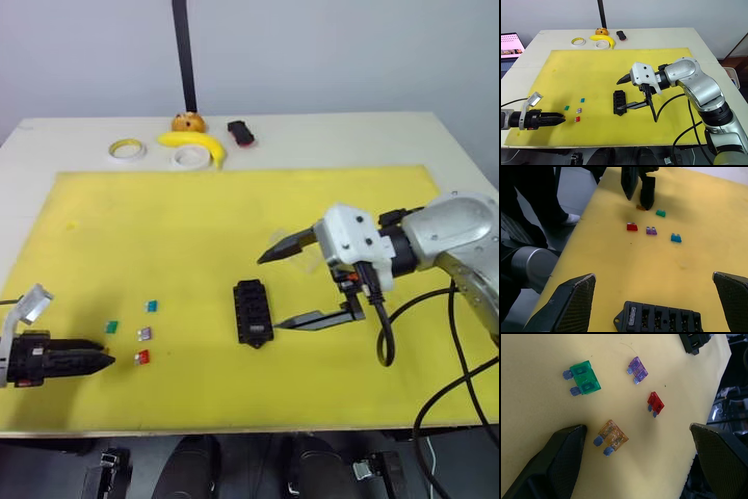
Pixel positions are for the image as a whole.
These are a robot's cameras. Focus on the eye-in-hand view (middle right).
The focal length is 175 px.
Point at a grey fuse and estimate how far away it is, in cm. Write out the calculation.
Pixel: (631, 316)
Endpoints: (631, 326), (633, 306)
Size in the image = √((633 − 631)² + (326 − 306)²) = 20 px
True size ≈ 2.1 cm
Depth = focal length × true size / size in the image = 175 × 2.1 / 20 = 18.4 cm
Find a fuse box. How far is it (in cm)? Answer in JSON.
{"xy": [659, 327], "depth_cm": 18.9}
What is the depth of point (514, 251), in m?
0.362
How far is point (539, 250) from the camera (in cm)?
37.1
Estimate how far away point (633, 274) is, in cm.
25.3
